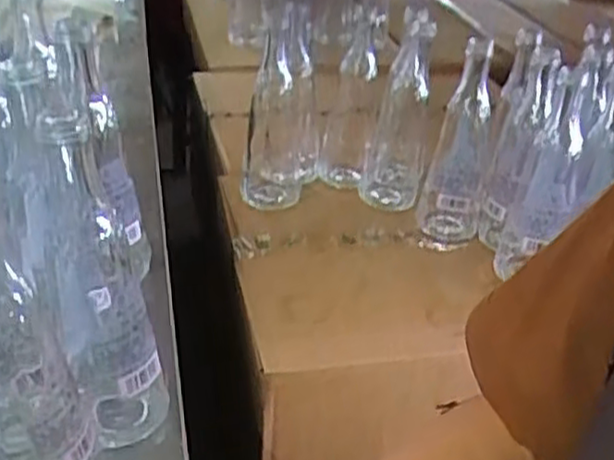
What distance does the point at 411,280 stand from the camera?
0.77 m

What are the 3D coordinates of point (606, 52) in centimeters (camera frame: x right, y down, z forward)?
(32.1, -19.1, 79.9)

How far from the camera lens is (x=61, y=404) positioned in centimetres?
38.5

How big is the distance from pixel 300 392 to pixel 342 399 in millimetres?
45

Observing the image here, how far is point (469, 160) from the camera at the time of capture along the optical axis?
34.15 inches

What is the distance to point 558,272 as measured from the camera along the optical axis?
1.170ft

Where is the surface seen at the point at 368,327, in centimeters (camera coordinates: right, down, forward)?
(5.7, 9.0, 68.2)

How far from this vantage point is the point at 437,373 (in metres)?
0.68

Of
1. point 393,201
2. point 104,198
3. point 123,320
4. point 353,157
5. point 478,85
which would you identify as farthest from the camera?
point 353,157

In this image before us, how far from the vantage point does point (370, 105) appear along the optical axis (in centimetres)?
112.3

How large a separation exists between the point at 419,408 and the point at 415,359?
0.06 metres

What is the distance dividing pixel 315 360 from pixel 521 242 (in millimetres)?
270

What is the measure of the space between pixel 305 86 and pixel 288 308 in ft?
1.48

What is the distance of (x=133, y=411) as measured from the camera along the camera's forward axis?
485 millimetres

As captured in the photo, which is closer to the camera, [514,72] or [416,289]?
[416,289]

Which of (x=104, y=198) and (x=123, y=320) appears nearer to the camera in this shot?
(x=123, y=320)

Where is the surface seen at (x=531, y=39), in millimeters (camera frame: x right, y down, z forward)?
(267, -227, 883)

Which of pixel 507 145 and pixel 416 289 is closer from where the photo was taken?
pixel 416 289

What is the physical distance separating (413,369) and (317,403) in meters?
0.09

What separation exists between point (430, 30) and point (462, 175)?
232 millimetres

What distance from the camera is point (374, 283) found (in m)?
0.75

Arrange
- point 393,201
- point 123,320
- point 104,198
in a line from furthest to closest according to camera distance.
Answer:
point 393,201, point 104,198, point 123,320

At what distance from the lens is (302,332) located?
665mm
